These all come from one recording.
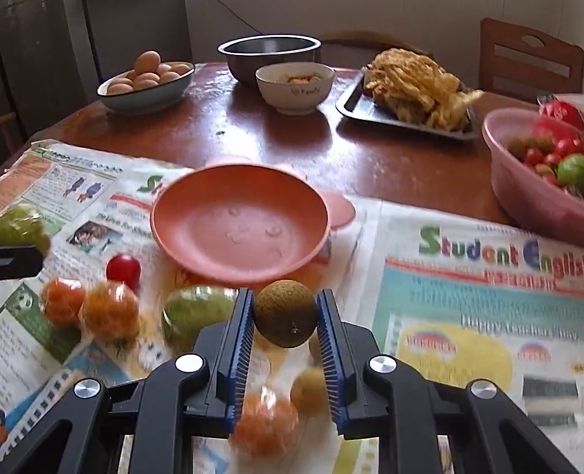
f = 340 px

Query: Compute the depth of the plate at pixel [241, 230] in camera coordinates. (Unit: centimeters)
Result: 28.7
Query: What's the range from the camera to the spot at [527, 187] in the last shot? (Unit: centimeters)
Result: 24.5
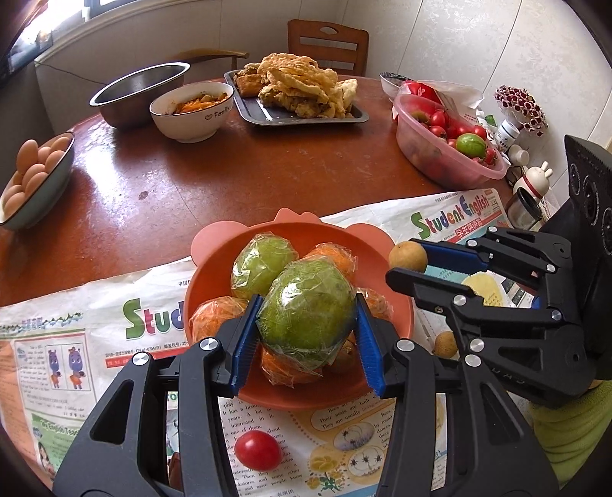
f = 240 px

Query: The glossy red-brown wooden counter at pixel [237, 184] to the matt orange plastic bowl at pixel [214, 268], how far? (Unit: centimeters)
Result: 11.2
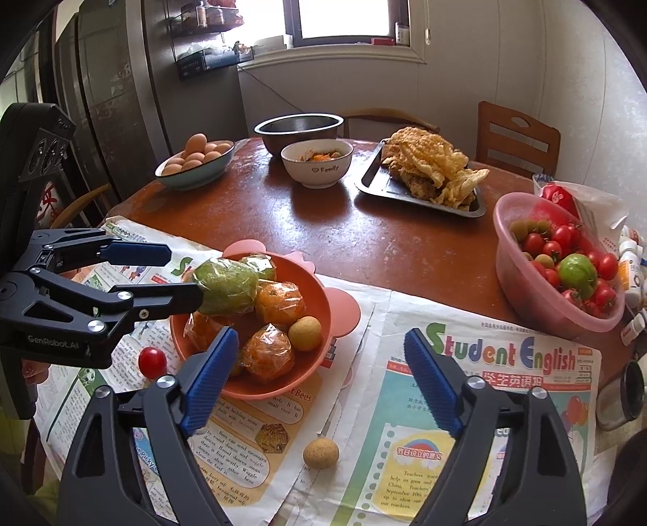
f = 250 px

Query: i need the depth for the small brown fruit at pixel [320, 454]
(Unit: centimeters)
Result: 12.3
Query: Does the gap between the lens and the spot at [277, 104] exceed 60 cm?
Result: Yes.
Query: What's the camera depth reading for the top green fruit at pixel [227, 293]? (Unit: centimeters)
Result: 16.5
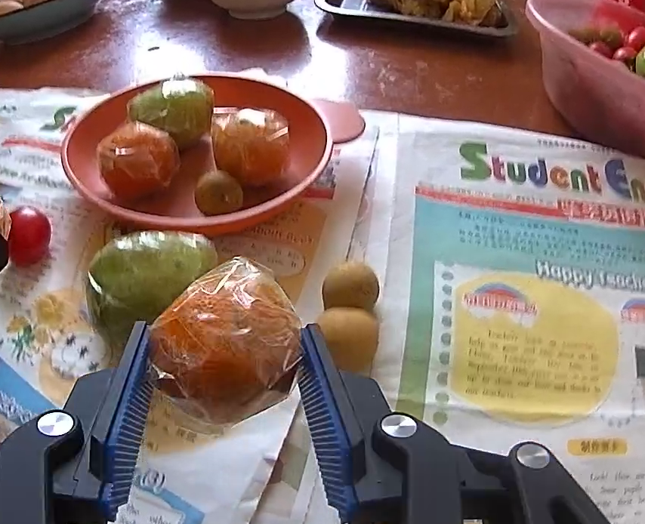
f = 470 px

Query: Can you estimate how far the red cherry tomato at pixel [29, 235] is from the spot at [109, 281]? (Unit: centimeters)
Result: 7.7
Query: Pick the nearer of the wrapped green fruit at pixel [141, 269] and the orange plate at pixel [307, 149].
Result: wrapped green fruit
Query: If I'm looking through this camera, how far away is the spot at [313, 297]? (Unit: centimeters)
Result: 19.9
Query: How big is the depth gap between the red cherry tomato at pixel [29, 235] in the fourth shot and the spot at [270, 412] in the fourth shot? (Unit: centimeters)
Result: 3.0
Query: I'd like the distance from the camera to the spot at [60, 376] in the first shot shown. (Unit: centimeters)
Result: 18.5
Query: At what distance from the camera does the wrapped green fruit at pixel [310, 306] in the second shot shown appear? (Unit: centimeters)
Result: 9.2
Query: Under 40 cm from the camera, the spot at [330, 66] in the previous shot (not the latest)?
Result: No.
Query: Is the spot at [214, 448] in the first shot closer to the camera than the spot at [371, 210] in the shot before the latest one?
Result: Yes.
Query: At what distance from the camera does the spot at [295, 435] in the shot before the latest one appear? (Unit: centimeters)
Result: 14.8
